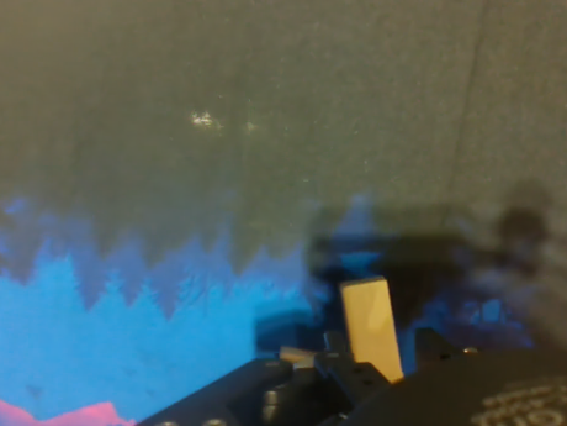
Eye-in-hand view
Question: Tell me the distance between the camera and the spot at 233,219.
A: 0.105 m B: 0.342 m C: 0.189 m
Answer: B

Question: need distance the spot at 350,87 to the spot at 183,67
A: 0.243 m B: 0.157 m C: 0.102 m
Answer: C

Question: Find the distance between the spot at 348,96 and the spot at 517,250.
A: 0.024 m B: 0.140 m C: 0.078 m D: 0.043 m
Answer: B

